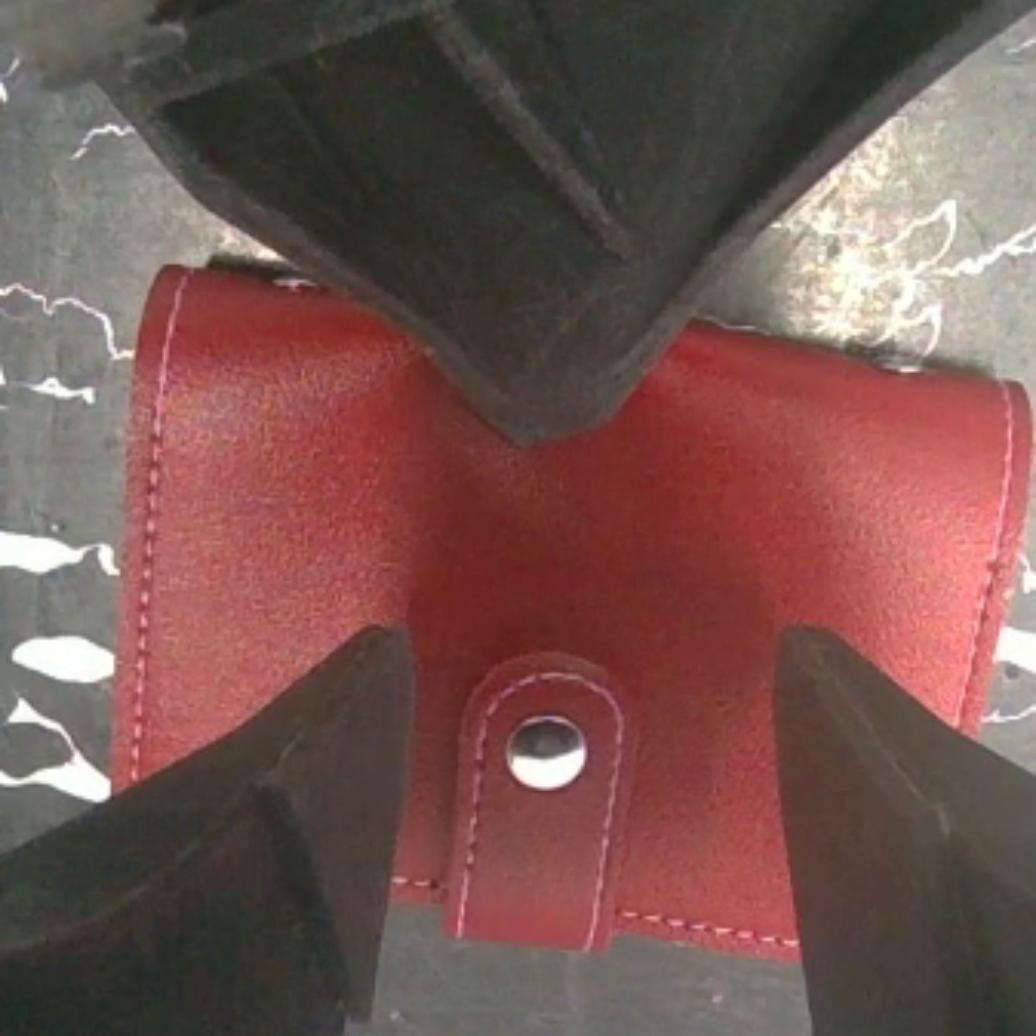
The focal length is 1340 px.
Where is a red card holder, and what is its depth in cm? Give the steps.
Pixel: (800, 484)
Endpoints: (124, 579), (986, 676)
Size in pixels = sqrt((986 - 124)**2 + (676 - 579)**2) = 867 px
True size ~ 10.3 cm
Distance = focal length * true size / size in pixels = 1340 * 10.3 / 867 = 15.9 cm
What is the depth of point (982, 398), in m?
0.159
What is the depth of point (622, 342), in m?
0.139
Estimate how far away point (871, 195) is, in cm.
16.6
